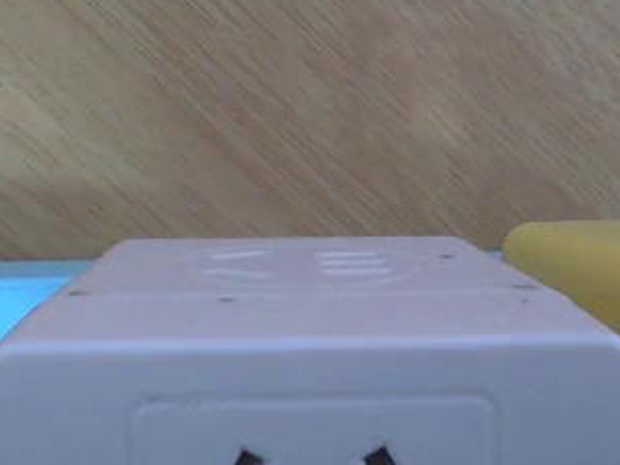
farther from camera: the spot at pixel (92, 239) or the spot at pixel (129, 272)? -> The spot at pixel (92, 239)
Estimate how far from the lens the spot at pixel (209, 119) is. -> Approx. 0.162 m
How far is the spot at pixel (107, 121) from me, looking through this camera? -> Approx. 0.157 m
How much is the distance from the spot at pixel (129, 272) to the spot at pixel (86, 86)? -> Approx. 0.066 m
